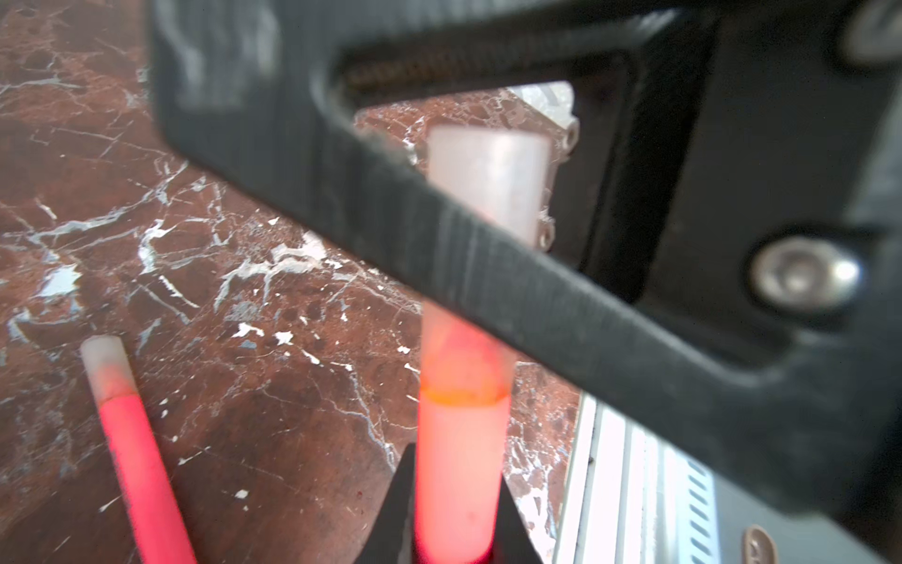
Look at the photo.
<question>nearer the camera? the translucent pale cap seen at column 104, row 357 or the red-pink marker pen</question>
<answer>red-pink marker pen</answer>
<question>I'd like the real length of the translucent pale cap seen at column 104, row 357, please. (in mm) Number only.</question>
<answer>35</answer>
